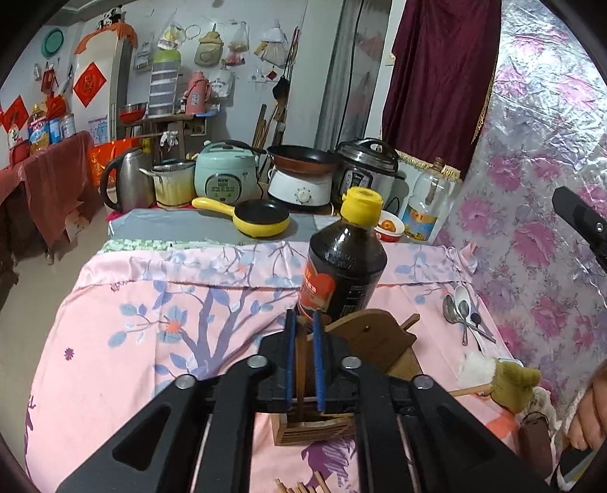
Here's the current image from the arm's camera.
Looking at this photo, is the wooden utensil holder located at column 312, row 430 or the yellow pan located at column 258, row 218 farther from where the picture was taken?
The yellow pan

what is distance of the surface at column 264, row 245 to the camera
51.4 centimeters

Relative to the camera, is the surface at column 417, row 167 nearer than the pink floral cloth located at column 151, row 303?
No

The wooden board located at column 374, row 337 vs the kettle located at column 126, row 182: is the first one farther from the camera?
No

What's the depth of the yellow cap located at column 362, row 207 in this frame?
17.9 centimeters

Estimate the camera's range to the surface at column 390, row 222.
66.9 centimeters

